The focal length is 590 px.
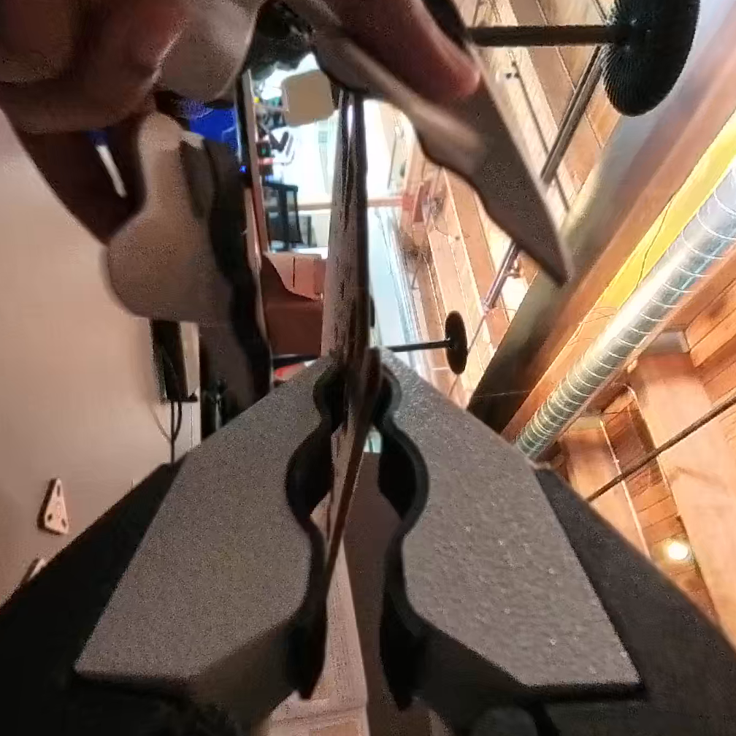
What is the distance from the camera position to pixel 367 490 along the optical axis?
540 mm

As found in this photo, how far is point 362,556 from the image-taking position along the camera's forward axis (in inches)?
19.58

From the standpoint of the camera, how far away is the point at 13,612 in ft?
0.22

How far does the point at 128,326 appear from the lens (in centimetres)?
47.3

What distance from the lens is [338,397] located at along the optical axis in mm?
125

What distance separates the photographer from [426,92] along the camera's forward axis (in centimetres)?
14.7

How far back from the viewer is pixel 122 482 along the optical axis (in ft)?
1.35

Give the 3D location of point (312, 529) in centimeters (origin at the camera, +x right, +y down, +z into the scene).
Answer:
(-0.9, 2.5, 8.7)

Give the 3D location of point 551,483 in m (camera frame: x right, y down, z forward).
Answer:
(0.028, 0.019, 0.091)

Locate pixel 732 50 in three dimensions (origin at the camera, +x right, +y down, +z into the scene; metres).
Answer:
(1.498, -1.291, 2.552)

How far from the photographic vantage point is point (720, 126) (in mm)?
2858

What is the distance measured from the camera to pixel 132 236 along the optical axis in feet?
0.52
